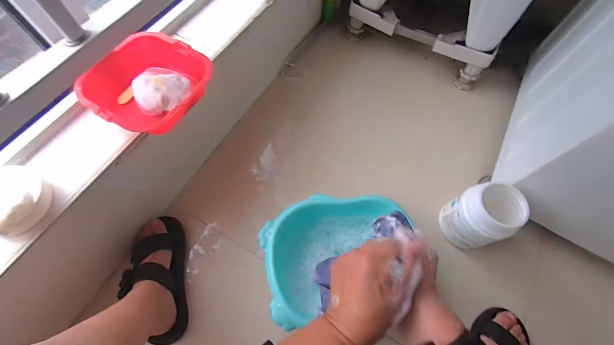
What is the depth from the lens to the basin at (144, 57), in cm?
50.5
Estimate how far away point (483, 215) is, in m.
0.547
